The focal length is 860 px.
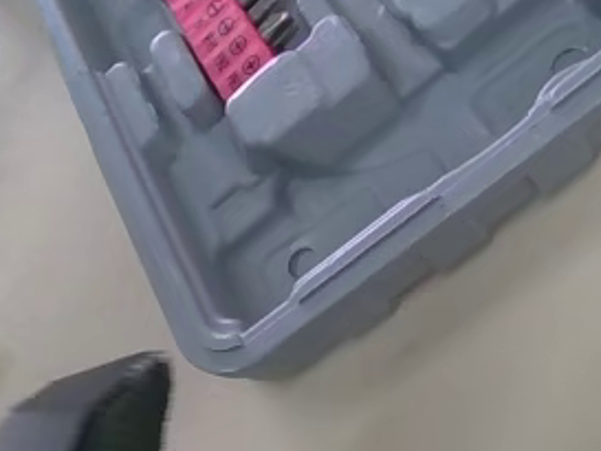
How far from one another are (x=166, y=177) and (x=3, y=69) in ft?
0.351

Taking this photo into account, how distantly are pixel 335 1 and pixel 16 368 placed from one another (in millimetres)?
122

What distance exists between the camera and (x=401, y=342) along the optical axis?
16.7 centimetres

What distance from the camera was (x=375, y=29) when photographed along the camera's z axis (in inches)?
7.99

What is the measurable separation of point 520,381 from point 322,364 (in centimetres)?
4.1

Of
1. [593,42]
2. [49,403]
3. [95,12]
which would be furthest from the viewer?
[95,12]

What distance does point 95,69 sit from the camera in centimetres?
23.3

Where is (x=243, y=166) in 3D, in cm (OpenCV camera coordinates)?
(-1.3, -1.3, 20.1)

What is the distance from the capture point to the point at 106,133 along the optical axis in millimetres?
215

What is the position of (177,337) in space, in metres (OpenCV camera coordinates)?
(-0.026, 0.023, 0.181)

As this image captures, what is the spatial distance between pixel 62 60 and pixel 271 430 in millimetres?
119

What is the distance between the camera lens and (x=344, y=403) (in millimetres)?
168

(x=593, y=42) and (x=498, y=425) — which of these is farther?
(x=593, y=42)

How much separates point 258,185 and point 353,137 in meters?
0.024

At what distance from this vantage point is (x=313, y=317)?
164 millimetres

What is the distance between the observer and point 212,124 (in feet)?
0.701

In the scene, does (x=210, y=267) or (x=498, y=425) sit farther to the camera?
(x=210, y=267)

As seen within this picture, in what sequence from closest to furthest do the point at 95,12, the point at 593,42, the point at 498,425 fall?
the point at 498,425 < the point at 593,42 < the point at 95,12

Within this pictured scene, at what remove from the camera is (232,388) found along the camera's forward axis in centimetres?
18.4

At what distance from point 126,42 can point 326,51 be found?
0.250 ft

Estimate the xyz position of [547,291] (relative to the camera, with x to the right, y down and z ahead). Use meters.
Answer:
(0.044, 0.012, 0.155)

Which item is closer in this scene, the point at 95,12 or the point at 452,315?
the point at 452,315

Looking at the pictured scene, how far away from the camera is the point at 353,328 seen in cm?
17.0
